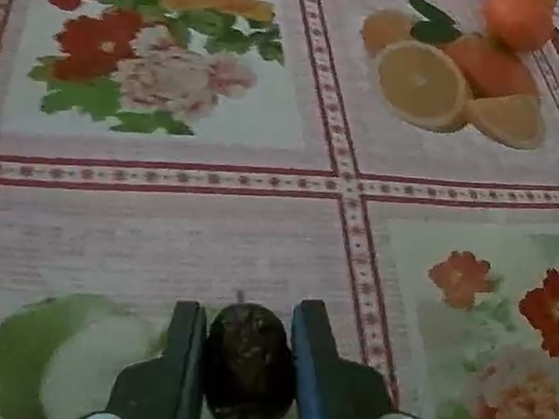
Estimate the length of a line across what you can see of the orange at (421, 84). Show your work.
True size ≈ 4.3 cm
Edge pixels: (385, 48), (461, 123)
Apparent size = √((461 − 385)² + (123 − 48)²) = 107 px
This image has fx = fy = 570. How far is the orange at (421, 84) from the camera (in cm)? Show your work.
Distance = focal length × true size / apparent size = 570 × 4.3 / 107 = 22.9 cm
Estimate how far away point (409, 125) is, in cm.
20.3
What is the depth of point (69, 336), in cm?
13.6
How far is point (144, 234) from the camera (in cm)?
15.7
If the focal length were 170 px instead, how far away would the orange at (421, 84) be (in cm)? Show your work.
Distance = focal length × true size / apparent size = 170 × 4.3 / 107 = 6.8 cm
